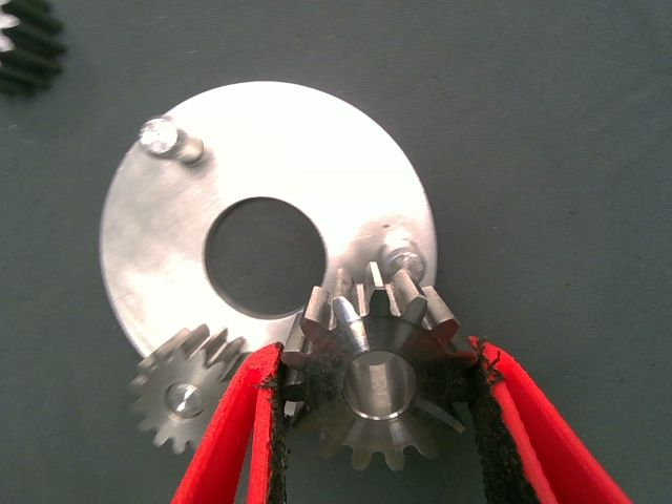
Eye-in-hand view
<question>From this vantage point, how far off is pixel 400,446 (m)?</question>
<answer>0.088</answer>
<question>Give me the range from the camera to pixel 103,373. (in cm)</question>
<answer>18.2</answer>
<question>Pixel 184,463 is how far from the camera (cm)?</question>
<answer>18.8</answer>
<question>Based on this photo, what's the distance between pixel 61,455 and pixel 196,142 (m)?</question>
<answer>0.163</answer>
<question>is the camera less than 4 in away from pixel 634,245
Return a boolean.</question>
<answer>false</answer>
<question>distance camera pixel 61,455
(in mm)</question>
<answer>190</answer>
